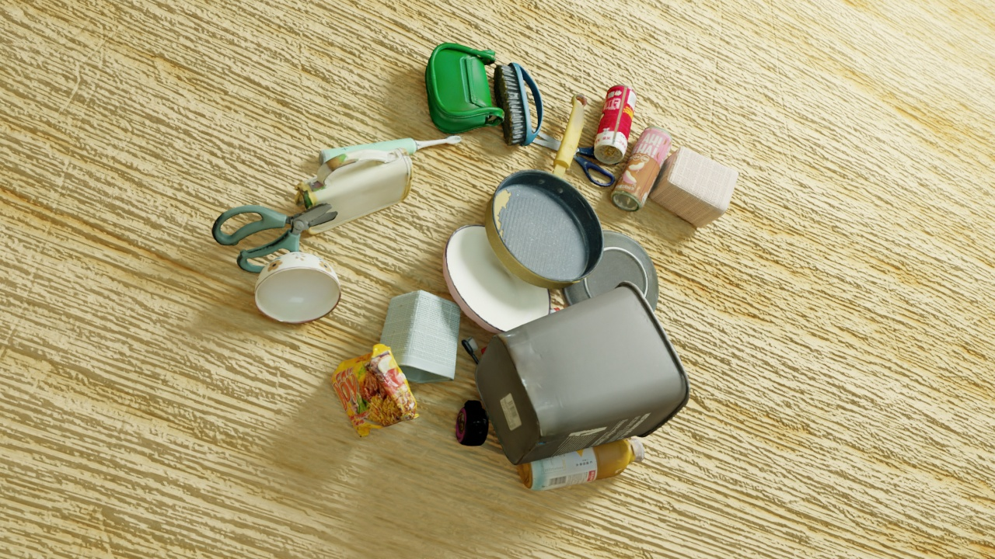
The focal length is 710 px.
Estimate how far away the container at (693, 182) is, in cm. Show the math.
Edge pixels: (660, 173), (728, 205)
Real size parallel to the image plane ≈ 12.9 cm
Apparent size = sqrt((728 - 660)^2 + (205 - 173)^2) = 75 px
Distance from the camera = focal length * real size / apparent size = 710 * 12.9 / 75 = 122.1 cm
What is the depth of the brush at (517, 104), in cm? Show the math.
Edge pixels: (511, 62), (529, 144)
Real size parallel to the image plane ≈ 13.8 cm
Apparent size = sqrt((529 - 511)^2 + (144 - 62)^2) = 84 px
Distance from the camera = focal length * real size / apparent size = 710 * 13.8 / 84 = 116.6 cm
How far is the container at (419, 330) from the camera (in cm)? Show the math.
Edge pixels: (421, 290), (421, 383)
Real size parallel to the image plane ≈ 13.1 cm
Apparent size = 383 - 290 = 93 px
Distance from the camera = focal length * real size / apparent size = 710 * 13.1 / 93 = 100.0 cm
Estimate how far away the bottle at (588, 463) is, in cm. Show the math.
Edge pixels: (521, 480), (644, 450)
Real size parallel to the image plane ≈ 18.7 cm
Apparent size = sqrt((644 - 521)^2 + (480 - 450)^2) = 127 px
Distance from the camera = focal length * real size / apparent size = 710 * 18.7 / 127 = 104.5 cm
